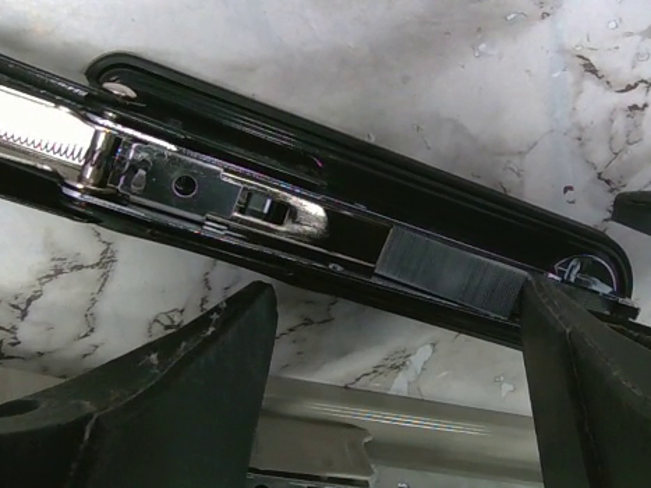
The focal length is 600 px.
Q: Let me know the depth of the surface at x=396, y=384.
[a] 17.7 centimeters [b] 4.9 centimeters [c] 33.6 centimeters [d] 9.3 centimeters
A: a
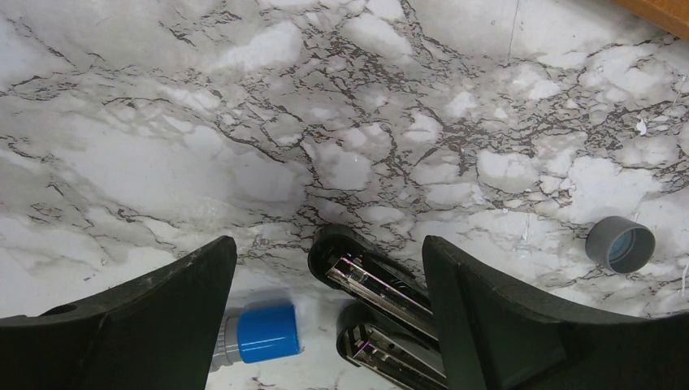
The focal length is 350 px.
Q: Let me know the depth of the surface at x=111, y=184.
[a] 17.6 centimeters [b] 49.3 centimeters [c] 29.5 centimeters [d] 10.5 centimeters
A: a
